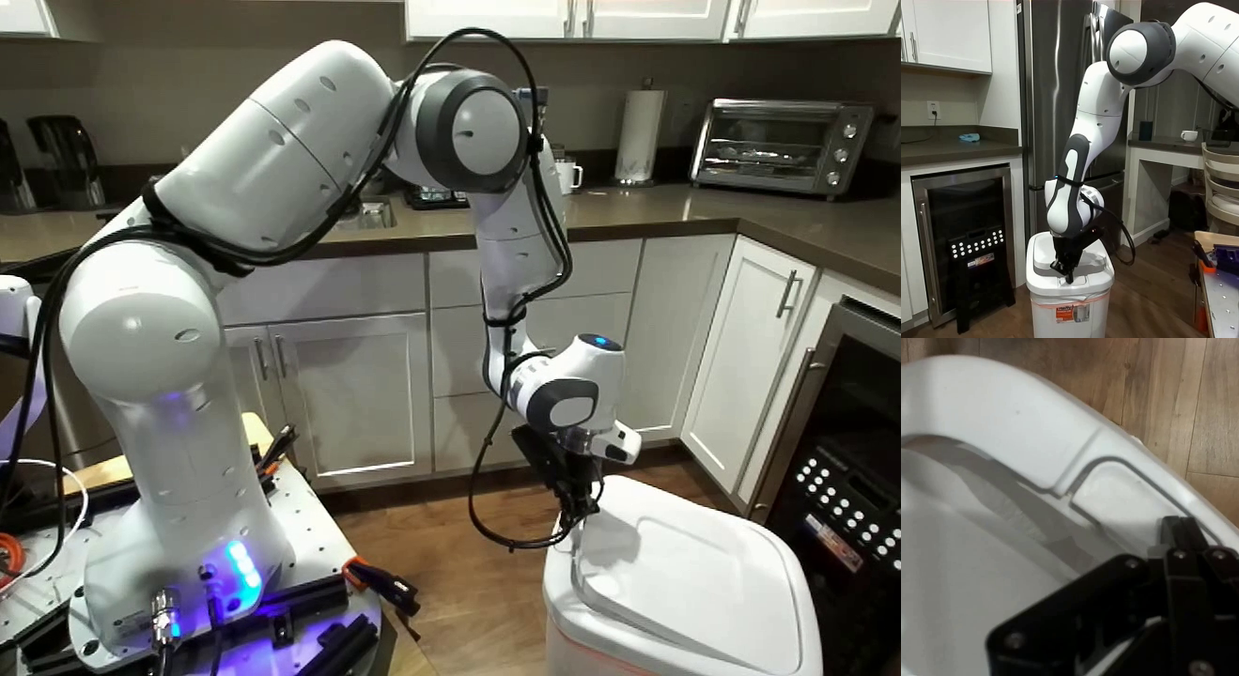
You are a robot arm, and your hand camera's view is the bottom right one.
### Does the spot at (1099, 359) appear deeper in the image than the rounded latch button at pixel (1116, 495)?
Yes

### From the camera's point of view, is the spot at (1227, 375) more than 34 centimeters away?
Yes

